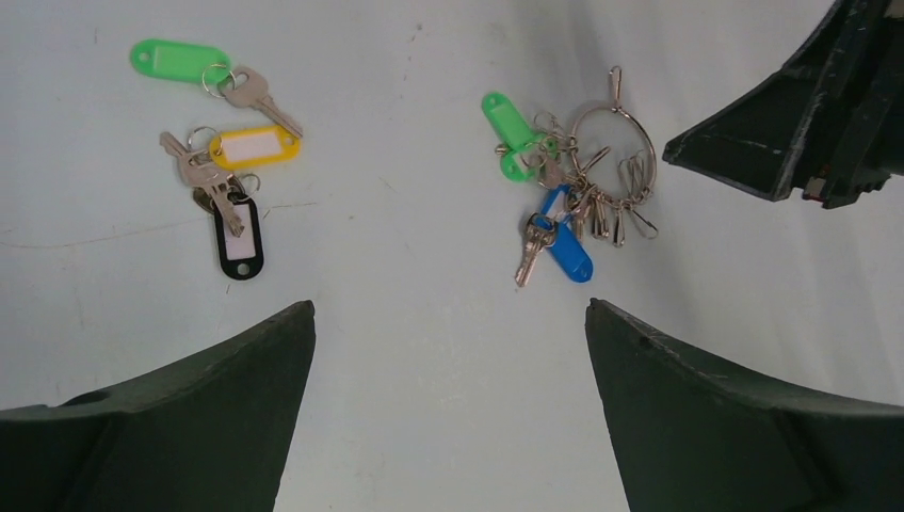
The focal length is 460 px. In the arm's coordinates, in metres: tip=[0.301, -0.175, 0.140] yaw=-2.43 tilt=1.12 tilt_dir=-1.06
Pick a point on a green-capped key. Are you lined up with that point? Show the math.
Green-capped key: at (164, 59)
Where the gripper would land, going straight down: (370, 333)
Offset right in the picture ≈ -0.121 m
Offset up in the picture ≈ 0.146 m
Picture right, in the arm's axes = (cos(yaw), sin(yaw)) = (cos(-2.43), sin(-2.43)) = (-0.757, -0.653)
Picture up, in the arm's axes = (-sin(yaw), cos(yaw)) = (0.653, -0.757)
Move = offset right × picture right + offset up × picture up = -0.121 × (-0.757, -0.653) + 0.146 × (0.653, -0.757) = (0.187, -0.032) m
New position = tip + move = (0.301, -0.175) + (0.187, -0.032) = (0.488, -0.207) m
Distance to move = √(0.187² + (-0.032)²) = 0.190 m
Lined up (within 0.02 m)? 0.190 ≥ 0.02, so no
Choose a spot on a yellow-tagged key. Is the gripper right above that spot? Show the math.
Yellow-tagged key: at (258, 146)
Where the gripper would land, going straight down: (370, 333)
Offset right in the picture ≈ -0.069 m
Offset up in the picture ≈ 0.104 m
Picture right, in the arm's axes = (cos(yaw), sin(yaw)) = (cos(-2.43), sin(-2.43)) = (-0.757, -0.653)
Picture up, in the arm's axes = (-sin(yaw), cos(yaw)) = (0.653, -0.757)
Move = offset right × picture right + offset up × picture up = -0.069 × (-0.757, -0.653) + 0.104 × (0.653, -0.757) = (0.120, -0.034) m
New position = tip + move = (0.301, -0.175) + (0.120, -0.034) = (0.421, -0.209) m
Distance to move = √(0.120² + (-0.034)²) = 0.125 m
Lined up (within 0.02 m)? 0.125 ≥ 0.02, so no
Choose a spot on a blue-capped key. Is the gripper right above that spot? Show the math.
Blue-capped key: at (572, 258)
Where the gripper would land, going straight down: (370, 333)
Offset right in the picture ≈ 0.138 m
Offset up in the picture ≈ 0.053 m
Picture right, in the arm's axes = (cos(yaw), sin(yaw)) = (cos(-2.43), sin(-2.43)) = (-0.757, -0.653)
Picture up, in the arm's axes = (-sin(yaw), cos(yaw)) = (0.653, -0.757)
Move = offset right × picture right + offset up × picture up = 0.138 × (-0.757, -0.653) + 0.053 × (0.653, -0.757) = (-0.070, -0.130) m
New position = tip + move = (0.301, -0.175) + (-0.070, -0.130) = (0.231, -0.305) m
Distance to move = √((-0.070)² + (-0.130)²) = 0.148 m
Lined up (within 0.02 m)? 0.148 ≥ 0.02, so no
